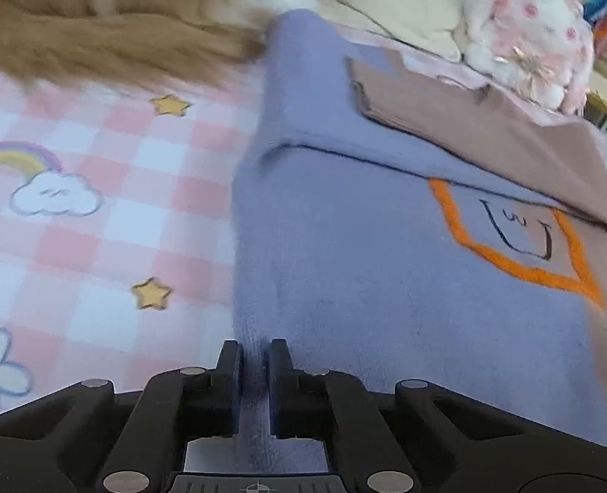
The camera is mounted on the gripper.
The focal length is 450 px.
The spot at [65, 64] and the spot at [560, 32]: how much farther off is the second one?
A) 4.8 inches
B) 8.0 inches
B
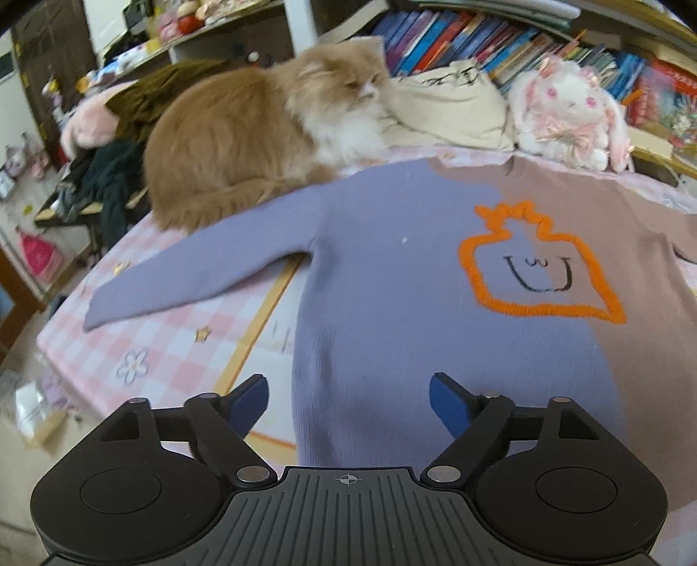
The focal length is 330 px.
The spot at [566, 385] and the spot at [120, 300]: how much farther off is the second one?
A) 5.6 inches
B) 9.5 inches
A
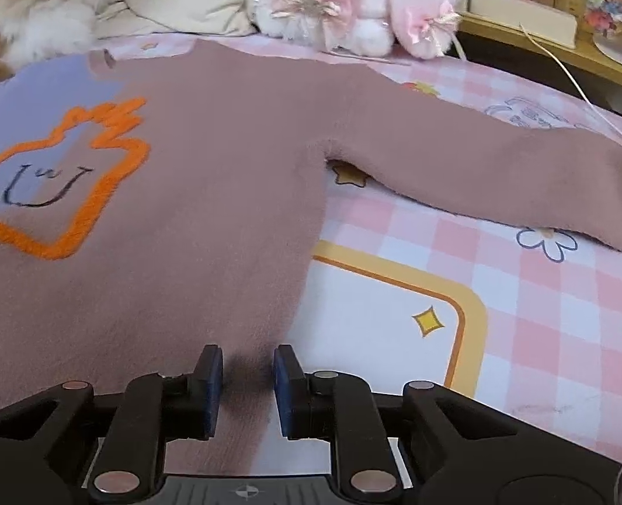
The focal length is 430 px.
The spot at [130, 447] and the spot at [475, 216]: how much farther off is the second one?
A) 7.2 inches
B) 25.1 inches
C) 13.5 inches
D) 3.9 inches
A
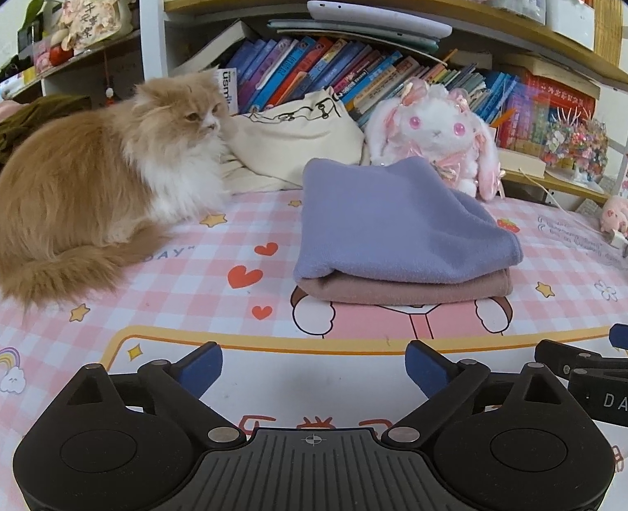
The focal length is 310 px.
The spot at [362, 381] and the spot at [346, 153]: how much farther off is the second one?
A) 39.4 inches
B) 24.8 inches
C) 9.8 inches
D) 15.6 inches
C
